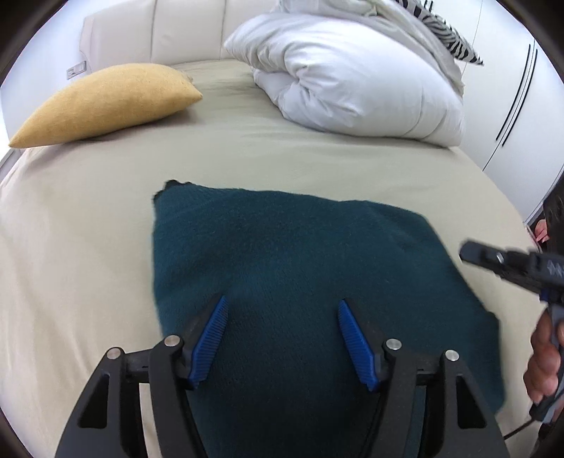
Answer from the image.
distance camera to the point at <264, 158> ... 25.9cm.
farther item, the point at <298, 98> vs the point at <246, 76> ... The point at <246, 76>.
estimated 3D distance, the point at <235, 85> to the point at <419, 121> ... 54.8cm.
the point at <235, 85> camera depth ... 55.2cm.
greater camera distance (the point at <419, 121>, the point at <319, 367>) ... The point at <419, 121>.
viewer distance to the point at <401, 125> ... 31.7cm.
